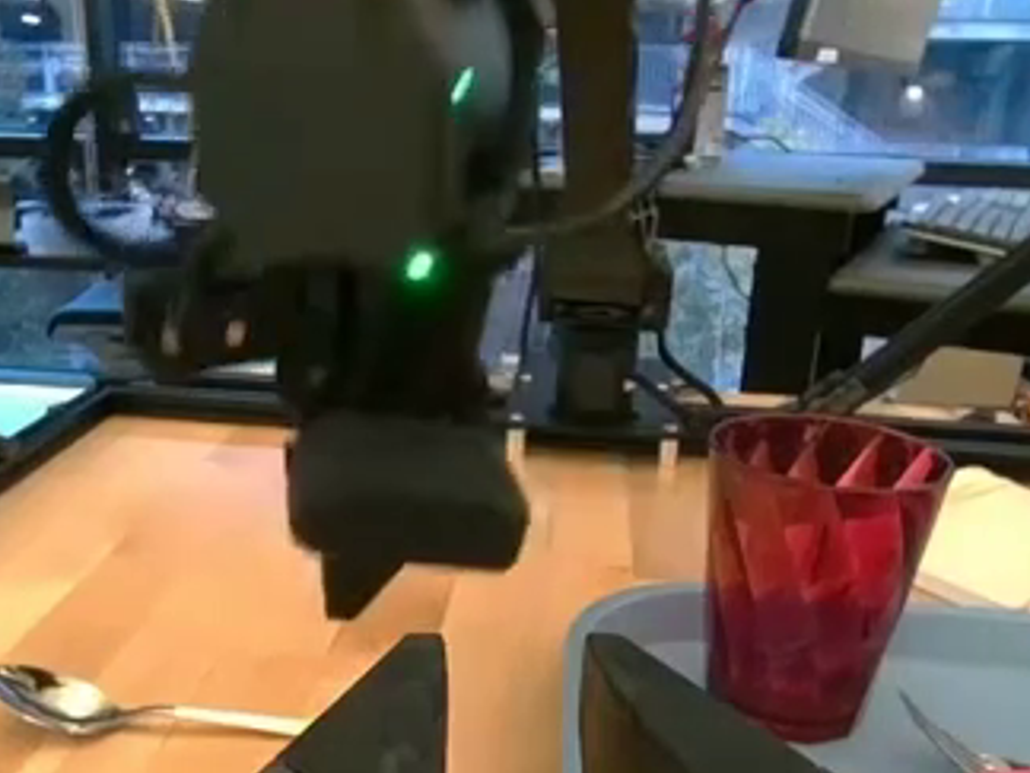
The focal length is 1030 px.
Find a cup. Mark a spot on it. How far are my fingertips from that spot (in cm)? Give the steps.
Where the fingertips would meet: pixel (509, 675), depth ~ 11.0 cm
Cup: pixel (818, 612), depth ~ 38.7 cm
Forward = object depth - fingertip depth = 38.7 - 11.0 = 27.7 cm
Right of the fingertips ~ 14.3 cm
Down from the fingertips ~ 2.5 cm
Total distance = sqrt(forward**2 + right**2 + down**2) = sqrt(27.7**2 + 14.3**2 + 2.5**2) = 31.3 cm
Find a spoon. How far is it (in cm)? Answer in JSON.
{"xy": [61, 704], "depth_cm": 41.6}
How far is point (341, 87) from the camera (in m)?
0.232
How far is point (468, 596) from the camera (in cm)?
53.2
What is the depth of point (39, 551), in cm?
56.1
